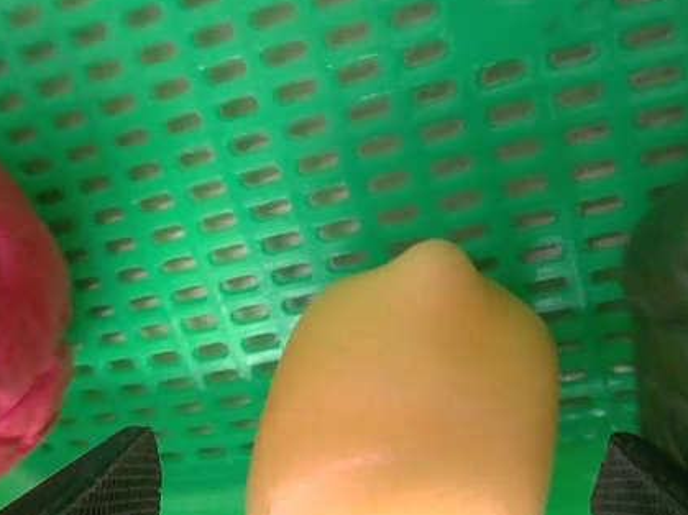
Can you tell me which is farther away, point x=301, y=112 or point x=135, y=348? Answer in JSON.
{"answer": "point x=135, y=348"}
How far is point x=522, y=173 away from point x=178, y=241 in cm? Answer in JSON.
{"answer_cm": 6.9}
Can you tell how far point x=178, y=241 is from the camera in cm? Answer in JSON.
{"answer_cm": 13.2}
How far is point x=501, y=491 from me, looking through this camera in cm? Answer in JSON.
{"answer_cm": 8.5}
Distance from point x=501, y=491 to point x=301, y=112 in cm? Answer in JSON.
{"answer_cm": 7.1}
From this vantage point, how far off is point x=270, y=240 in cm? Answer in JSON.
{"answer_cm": 12.8}
